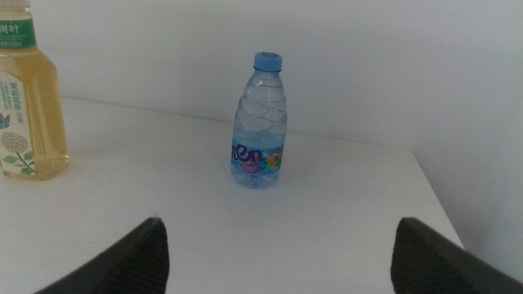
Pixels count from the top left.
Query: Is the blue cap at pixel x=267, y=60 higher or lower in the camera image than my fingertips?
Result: higher
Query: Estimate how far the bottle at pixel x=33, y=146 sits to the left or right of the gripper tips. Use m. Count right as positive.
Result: -0.257
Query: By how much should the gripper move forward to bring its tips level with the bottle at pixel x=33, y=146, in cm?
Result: 28.1
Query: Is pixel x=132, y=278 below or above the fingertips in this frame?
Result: below
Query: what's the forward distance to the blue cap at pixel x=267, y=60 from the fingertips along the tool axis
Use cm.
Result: 30.6
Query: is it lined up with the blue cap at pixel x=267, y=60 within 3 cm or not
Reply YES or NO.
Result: YES
